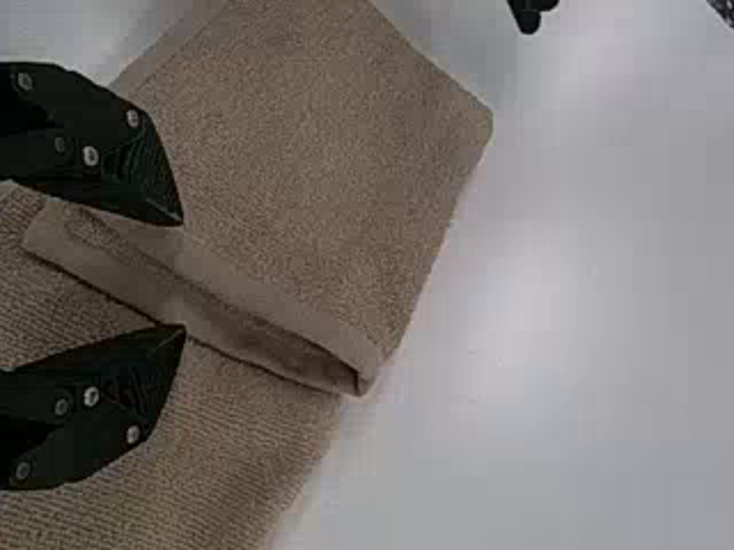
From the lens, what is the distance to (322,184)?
250 millimetres

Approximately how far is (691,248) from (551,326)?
0.623 ft

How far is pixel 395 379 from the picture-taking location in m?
0.253

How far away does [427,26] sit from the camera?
0.328 meters

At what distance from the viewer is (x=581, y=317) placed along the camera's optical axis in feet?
1.081

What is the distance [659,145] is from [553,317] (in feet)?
0.734

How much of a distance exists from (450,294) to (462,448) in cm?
8.2

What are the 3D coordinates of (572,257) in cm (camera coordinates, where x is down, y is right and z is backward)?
(-1.2, 13.9, -34.0)

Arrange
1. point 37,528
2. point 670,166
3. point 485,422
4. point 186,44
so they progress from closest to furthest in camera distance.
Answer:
point 37,528 → point 186,44 → point 485,422 → point 670,166

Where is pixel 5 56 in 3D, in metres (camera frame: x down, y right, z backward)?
(-0.090, -0.149, -0.199)

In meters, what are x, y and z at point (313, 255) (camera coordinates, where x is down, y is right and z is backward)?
(-0.009, -0.026, -0.237)

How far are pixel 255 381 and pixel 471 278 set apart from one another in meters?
0.141

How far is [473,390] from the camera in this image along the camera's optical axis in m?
0.274

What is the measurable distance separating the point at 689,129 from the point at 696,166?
3.8cm

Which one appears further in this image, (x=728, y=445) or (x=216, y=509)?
(x=728, y=445)

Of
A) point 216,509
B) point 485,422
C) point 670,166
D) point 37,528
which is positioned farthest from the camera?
point 670,166

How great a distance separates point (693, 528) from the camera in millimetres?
332

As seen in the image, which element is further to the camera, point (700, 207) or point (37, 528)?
point (700, 207)

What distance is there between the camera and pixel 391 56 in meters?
0.298

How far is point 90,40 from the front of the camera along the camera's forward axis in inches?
8.61

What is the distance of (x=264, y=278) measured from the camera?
0.220 m

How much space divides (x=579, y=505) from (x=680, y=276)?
0.212 metres

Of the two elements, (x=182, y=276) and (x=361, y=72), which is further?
(x=361, y=72)
